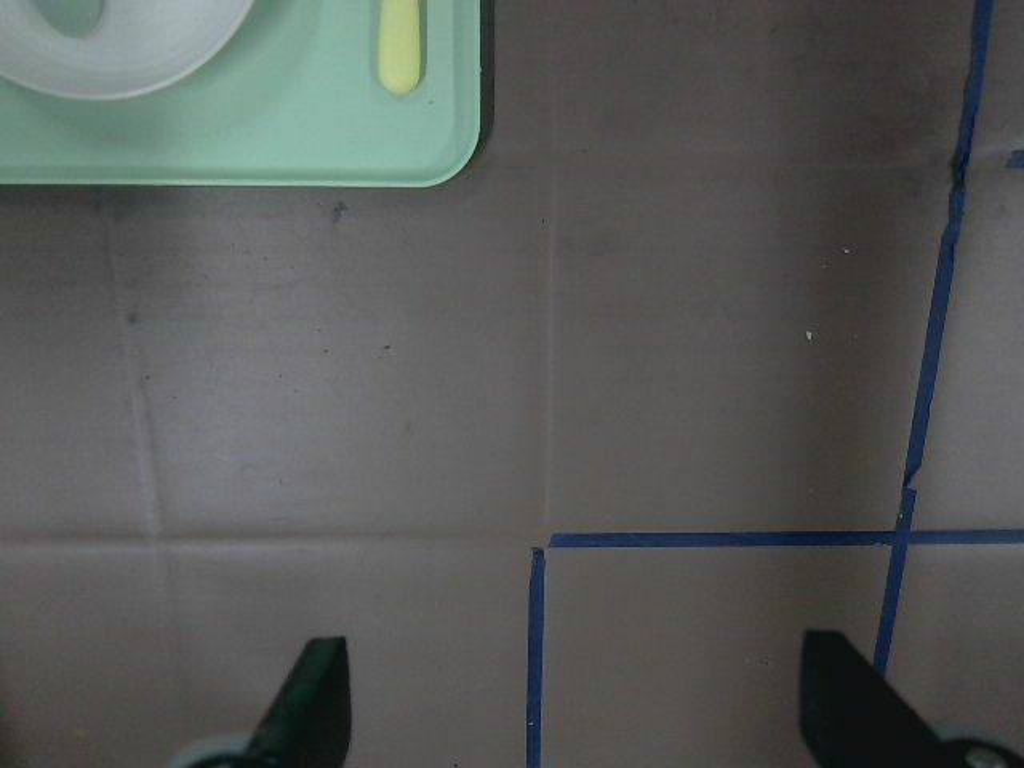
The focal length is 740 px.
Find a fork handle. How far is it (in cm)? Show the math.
Position in the image: (397, 50)
Edge pixels: (378, 48), (421, 48)
Size in the image = 421 - 378 = 43 px
Actual size ≈ 2.3 cm
Distance = focal length · actual size / size in the image = 740 · 2.3 / 43 = 39.6 cm
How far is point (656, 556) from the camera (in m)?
0.485
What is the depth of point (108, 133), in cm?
40.1
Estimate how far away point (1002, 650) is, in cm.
51.3
